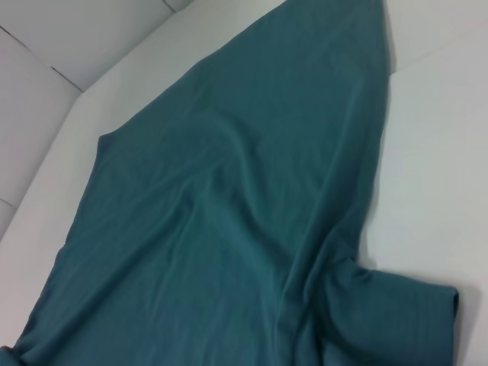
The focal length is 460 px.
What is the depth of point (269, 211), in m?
0.38
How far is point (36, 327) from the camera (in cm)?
57.0
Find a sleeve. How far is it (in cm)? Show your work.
Location: (383, 318)
Endpoints: (318, 311), (455, 314)
Size in pixels = √((455 − 318)² + (314 − 311)²) = 137 px
Actual size ≈ 8.1 cm
Distance = focal length × actual size ÷ size in pixels = 460 × 8.1 ÷ 137 = 27.2 cm
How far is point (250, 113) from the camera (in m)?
0.51
